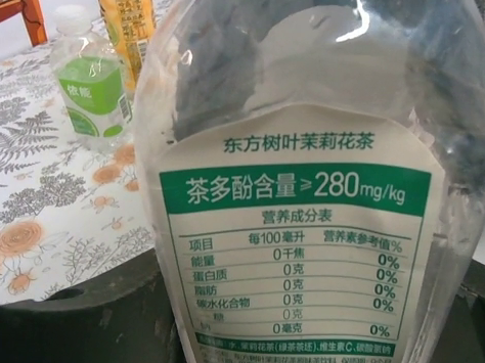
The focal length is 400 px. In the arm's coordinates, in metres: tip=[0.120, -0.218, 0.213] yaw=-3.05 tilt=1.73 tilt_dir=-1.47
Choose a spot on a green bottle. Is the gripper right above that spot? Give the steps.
Green bottle: pixel (93, 91)
Going straight down, the gripper lands: below the image
Error right in the image ≈ -0.224 m
Error up in the image ≈ 0.272 m
Image right, in the arm's axes = (cos(yaw), sin(yaw)) = (cos(-3.05), sin(-3.05)) = (-0.996, -0.091)
Image up, in the arm's axes = (-sin(yaw), cos(yaw)) = (0.091, -0.996)
Move = error right · image right + error up · image up = -0.224 · (-0.996, -0.091) + 0.272 · (0.091, -0.996) = (0.248, -0.251) m
Target = tip + move = (0.120, -0.218) + (0.248, -0.251) = (0.368, -0.469) m
Distance to move = √(0.248² + (-0.251)²) = 0.353 m
Lined up (within 0.02 m)? 0.353 ≥ 0.02, so no
